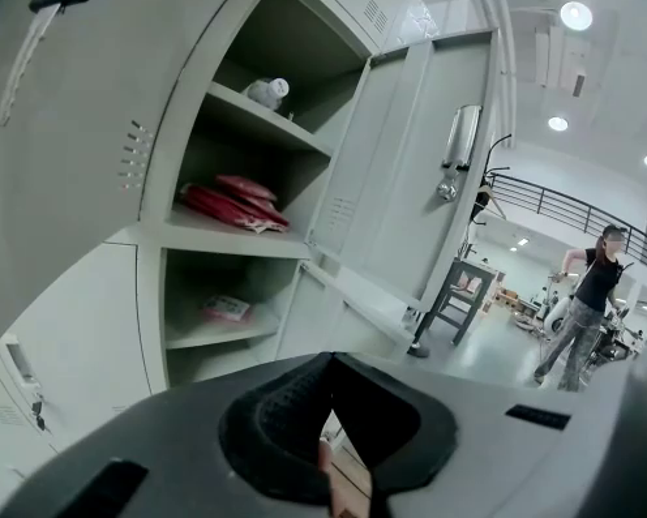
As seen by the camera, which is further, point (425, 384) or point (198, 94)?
point (198, 94)

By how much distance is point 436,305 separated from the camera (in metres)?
1.436

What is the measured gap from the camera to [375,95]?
29.2 cm

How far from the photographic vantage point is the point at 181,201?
0.372 metres

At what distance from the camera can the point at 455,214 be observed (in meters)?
0.190

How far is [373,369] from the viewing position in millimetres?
85

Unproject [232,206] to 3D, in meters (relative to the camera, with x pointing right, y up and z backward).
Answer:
(-0.166, 0.095, -0.336)

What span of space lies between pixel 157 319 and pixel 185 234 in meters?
0.136

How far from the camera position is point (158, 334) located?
0.242 m

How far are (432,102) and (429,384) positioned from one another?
0.332 metres

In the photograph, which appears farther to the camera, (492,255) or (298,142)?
(492,255)

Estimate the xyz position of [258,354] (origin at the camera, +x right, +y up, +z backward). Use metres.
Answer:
(-0.193, -0.285, -0.543)

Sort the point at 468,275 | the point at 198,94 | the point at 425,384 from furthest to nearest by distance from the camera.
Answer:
the point at 468,275, the point at 198,94, the point at 425,384

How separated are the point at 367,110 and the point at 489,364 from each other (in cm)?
230.6

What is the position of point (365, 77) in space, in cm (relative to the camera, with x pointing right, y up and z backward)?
(8.3, 36.3, -30.3)

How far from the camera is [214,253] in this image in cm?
62.9

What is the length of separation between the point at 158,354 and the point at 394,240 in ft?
1.327

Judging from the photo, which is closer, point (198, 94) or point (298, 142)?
point (198, 94)

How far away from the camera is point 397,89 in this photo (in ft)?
0.839

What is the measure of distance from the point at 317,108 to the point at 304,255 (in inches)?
16.29

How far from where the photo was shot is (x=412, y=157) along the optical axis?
23.8cm

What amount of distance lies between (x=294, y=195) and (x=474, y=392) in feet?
1.667

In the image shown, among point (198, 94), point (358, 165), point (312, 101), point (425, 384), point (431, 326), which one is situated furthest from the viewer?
point (431, 326)
